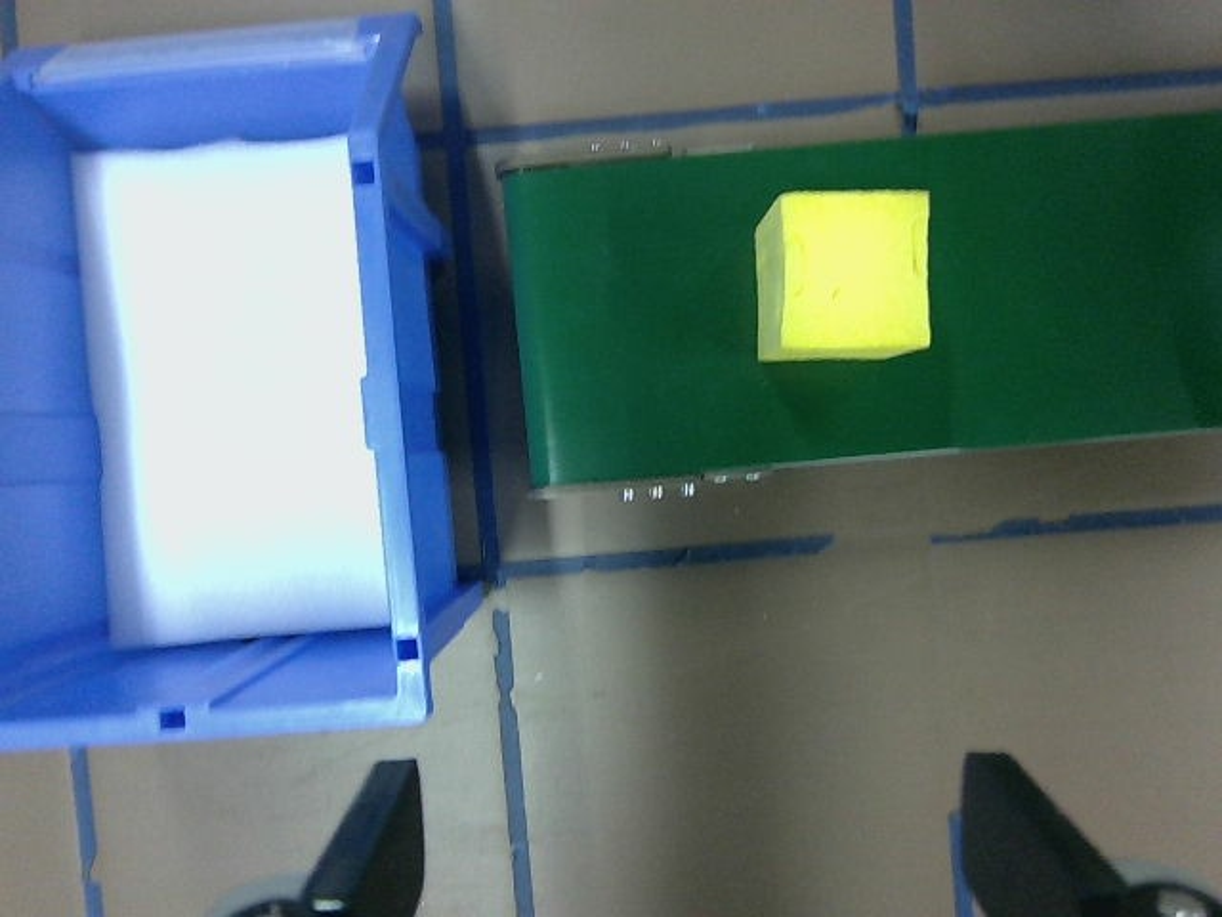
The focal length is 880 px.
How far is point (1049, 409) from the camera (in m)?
0.40
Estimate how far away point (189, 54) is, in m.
0.41
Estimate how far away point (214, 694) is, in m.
0.37
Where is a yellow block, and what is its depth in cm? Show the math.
Location: (842, 256)
Edge pixels: (842, 191), (842, 358)
Size in the image = 358 - 191 = 167 px
True size ~ 6.5 cm
Depth = focal length * true size / size in the image = 880 * 6.5 / 167 = 34.3 cm
